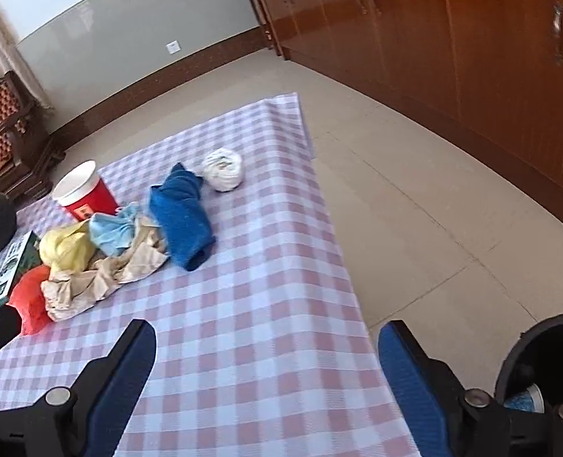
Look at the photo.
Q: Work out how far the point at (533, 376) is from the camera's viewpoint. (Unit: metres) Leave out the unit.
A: 0.429
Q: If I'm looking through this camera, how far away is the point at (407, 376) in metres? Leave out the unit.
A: 0.088
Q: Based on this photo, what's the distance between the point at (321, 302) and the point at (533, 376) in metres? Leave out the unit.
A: 0.457
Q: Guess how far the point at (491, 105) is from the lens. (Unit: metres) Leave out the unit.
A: 0.765
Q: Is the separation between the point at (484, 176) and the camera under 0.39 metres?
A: No.
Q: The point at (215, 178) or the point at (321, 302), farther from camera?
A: point at (215, 178)
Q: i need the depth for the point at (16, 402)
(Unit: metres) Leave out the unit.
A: 0.253
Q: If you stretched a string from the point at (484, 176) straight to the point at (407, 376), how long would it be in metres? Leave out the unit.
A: 1.000
